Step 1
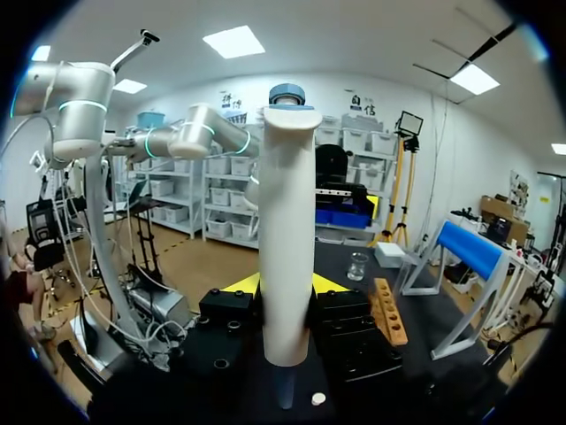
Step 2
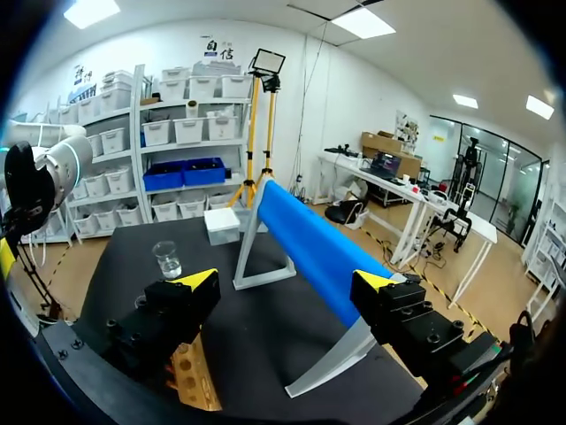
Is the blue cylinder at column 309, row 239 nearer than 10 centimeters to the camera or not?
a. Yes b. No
b. No

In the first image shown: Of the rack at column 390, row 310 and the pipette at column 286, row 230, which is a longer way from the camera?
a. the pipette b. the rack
b. the rack

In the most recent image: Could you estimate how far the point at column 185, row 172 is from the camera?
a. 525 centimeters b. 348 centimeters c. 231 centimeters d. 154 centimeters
d. 154 centimeters

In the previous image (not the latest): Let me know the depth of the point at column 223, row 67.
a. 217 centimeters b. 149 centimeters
a. 217 centimeters

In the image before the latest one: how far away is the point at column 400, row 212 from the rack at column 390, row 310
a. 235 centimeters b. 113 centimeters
a. 235 centimeters

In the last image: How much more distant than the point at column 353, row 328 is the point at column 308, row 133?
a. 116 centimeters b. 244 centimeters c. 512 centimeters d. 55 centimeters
b. 244 centimeters

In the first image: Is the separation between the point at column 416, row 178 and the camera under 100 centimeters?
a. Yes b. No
b. No

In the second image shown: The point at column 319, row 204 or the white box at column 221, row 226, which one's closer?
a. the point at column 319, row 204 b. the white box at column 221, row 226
b. the white box at column 221, row 226

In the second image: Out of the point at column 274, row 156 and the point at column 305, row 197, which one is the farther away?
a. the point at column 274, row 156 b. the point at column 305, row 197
b. the point at column 305, row 197

